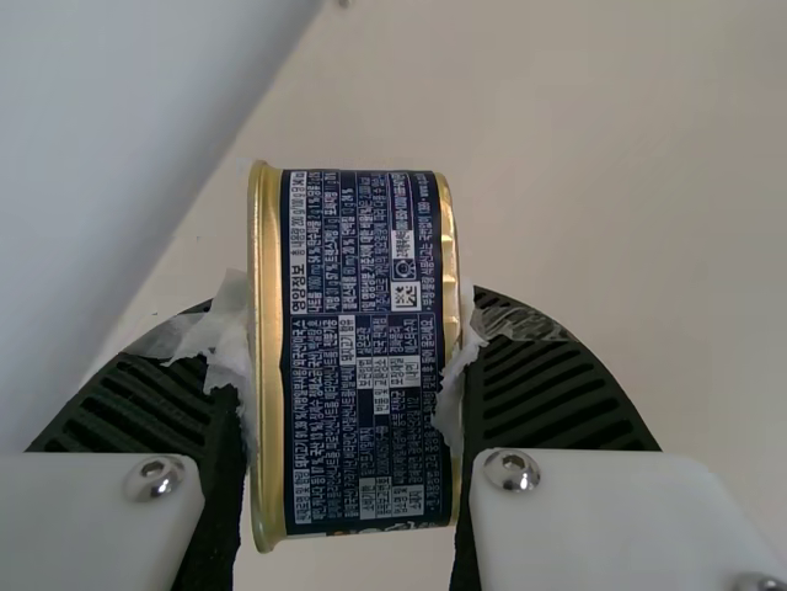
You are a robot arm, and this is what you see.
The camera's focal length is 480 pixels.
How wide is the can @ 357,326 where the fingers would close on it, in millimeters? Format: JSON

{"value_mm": 41}

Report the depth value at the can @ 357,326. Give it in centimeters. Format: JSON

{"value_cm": 10.1}

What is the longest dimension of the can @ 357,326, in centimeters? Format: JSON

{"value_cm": 7.7}

